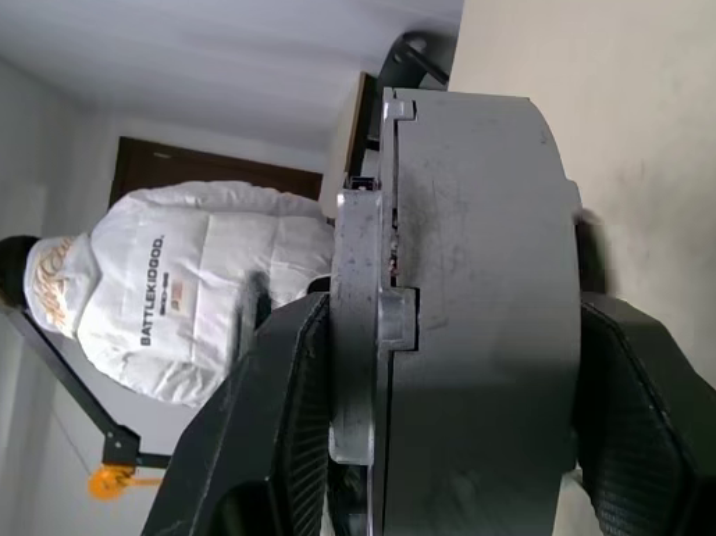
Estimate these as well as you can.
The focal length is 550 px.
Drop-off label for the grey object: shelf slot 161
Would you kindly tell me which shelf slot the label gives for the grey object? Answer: The label gives shelf slot 161.
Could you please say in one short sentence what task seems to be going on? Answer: A gripper with black fingers seems to be holding a scuffed grey object.
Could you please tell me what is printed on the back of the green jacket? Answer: The jacket is white; it reads "BATTLEKIDGOD."
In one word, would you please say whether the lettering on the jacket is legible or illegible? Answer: Legible
Is the gap between the camera and the spot near (358, 332) smaller than 140 mm? (yes/no) Answer: Yes.
Using depth, how far is the spot near (473, 332) from the spot near (358, 332), in millimeters? Tell me briefly. Answer: They're about 17 mm apart.
